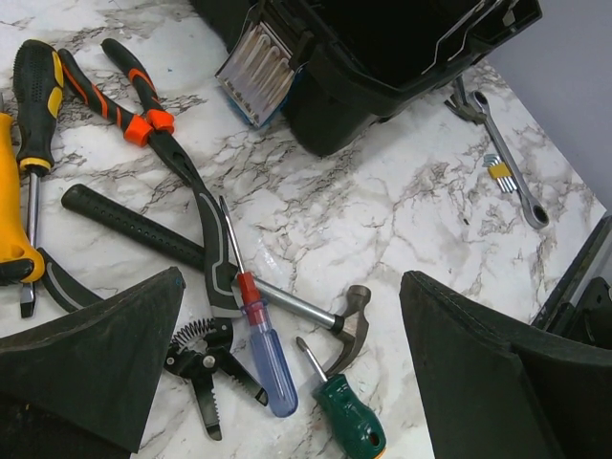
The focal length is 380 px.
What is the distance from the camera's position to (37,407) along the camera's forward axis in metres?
0.070

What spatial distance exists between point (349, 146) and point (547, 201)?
1.133 ft

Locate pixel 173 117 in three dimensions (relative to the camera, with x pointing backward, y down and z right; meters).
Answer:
(-0.326, -0.102, -0.118)

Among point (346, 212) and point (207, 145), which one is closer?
point (207, 145)

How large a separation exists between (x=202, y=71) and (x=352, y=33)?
20.0cm

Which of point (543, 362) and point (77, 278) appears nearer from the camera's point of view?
point (543, 362)

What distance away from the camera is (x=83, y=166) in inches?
10.81

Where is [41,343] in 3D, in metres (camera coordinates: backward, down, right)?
(-0.078, 0.023, -0.056)

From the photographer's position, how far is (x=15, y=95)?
25.5 centimetres

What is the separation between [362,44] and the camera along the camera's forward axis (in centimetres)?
44.9

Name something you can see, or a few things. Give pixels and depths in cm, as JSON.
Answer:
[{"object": "wrench", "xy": [529, 202], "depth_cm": 51.1}, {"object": "blue-handled screwdriver", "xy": [266, 356], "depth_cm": 25.9}, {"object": "green-handled screwdriver", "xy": [349, 421], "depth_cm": 25.7}, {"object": "marbled worktop", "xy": [402, 210], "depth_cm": 40.5}, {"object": "yellow handle", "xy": [10, 206], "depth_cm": 22.6}, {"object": "hammer", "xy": [129, 222], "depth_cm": 25.8}]

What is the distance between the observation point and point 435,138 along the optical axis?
19.30 inches

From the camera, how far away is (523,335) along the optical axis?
0.083 metres

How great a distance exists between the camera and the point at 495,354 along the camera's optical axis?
7.5cm

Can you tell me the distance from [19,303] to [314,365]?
19.7 cm

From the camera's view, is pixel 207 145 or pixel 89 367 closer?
pixel 89 367

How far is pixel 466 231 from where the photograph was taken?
43.9 cm

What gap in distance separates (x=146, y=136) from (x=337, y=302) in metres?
0.206
